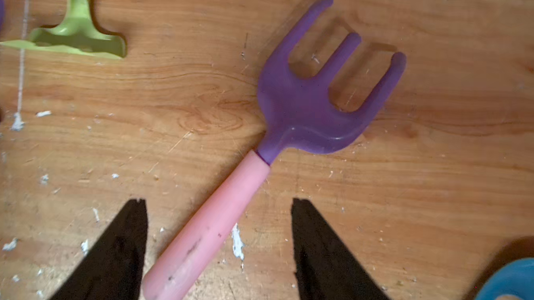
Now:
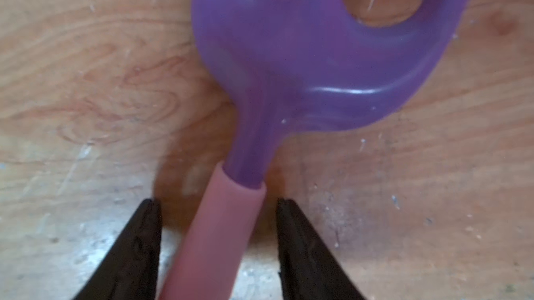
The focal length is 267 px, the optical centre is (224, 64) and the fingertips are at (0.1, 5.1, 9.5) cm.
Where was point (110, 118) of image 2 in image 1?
[205, 121]
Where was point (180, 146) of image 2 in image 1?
[237, 147]
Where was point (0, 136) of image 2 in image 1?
[147, 114]
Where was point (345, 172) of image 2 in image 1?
[319, 186]
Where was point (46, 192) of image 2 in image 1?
[160, 151]
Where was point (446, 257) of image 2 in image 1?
[366, 253]
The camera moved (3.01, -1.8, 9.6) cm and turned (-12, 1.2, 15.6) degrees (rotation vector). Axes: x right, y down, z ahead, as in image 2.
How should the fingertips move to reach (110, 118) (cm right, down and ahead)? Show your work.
In image 1: (205, 121)
Lens distortion: small
With the camera's turn undone = (205, 121) rotated by (12, -1.2, -15.6) degrees = (208, 69)
Parallax in x = 208 - 110 = 98 px
Pixels from centre = 208 - 224 = -16 px
Depth = (focal length * move right - pixels from centre * move ahead) / parallax = (267 * 3.01 - (-16) * 9.6) / 98 = (803.67 - (-153.6)) / 98 = 957.27 / 98 = 9.8 cm
Right of the camera: about -4.2 cm
Down from the camera: about 1.8 cm
From the fingertips = (right, down, depth) - fingertips = (-4.2, 1.8, 9.8) - (0.1, 5.1, 9.5) = (-4.3, -3.3, 0.3) cm
Between the fingers? no
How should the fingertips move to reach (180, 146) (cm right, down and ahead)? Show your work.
In image 1: (237, 147)
Lens distortion: small
With the camera's turn undone = (237, 147) rotated by (12, -1.2, -15.6) degrees = (245, 84)
Parallax in x = 245 - 180 = 65 px
Pixels from centre = 245 - 224 = 21 px
Depth = (focal length * move right - pixels from centre * move ahead) / parallax = (267 * 3.01 - 21 * 9.6) / 65 = (803.67 - 201.6) / 65 = 602.07 / 65 = 9.3 cm
Right of the camera: about -1.5 cm
Down from the camera: about 2.6 cm
From the fingertips = (right, down, depth) - fingertips = (-1.5, 2.6, 9.3) - (0.1, 5.1, 9.5) = (-1.6, -2.5, -0.2) cm
Between the fingers? no
